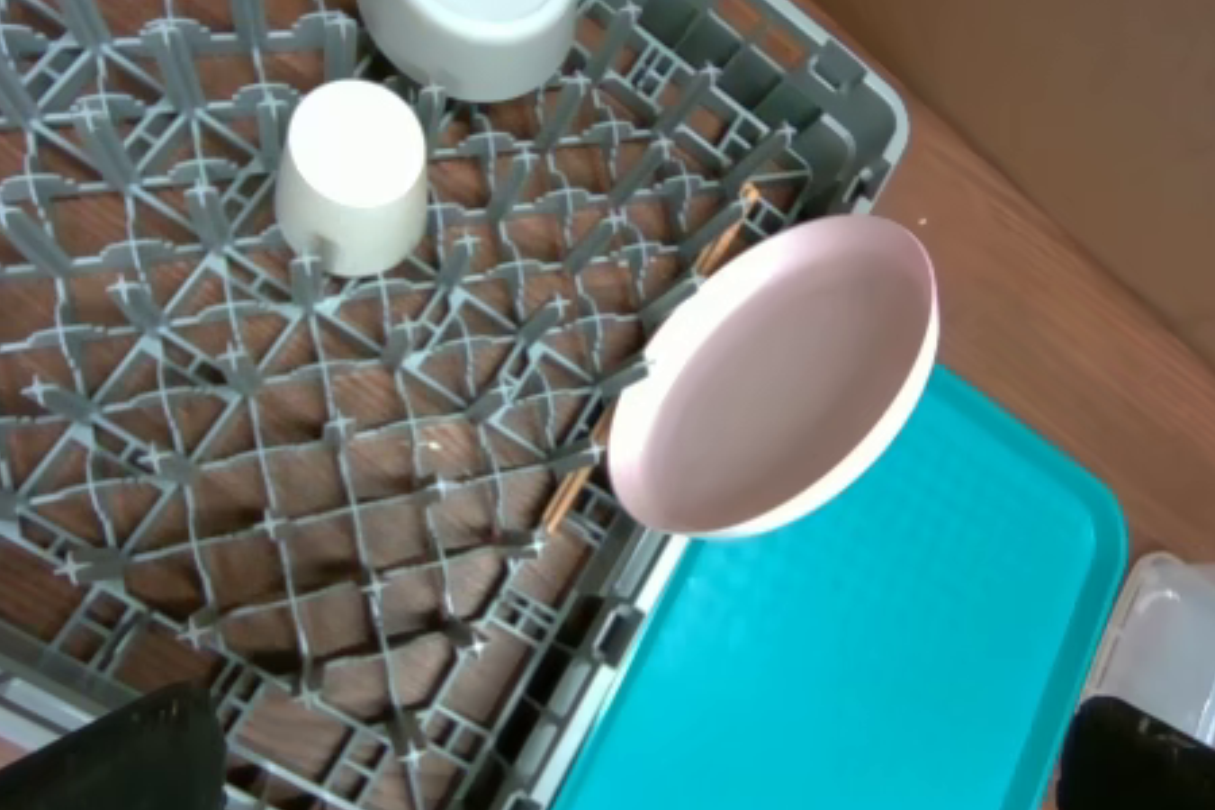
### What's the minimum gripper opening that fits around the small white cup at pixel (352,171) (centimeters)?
6.4

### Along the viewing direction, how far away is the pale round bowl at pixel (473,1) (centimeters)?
42.5

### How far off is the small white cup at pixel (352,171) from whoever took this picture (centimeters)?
37.4

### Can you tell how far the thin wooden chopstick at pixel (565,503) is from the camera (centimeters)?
49.1

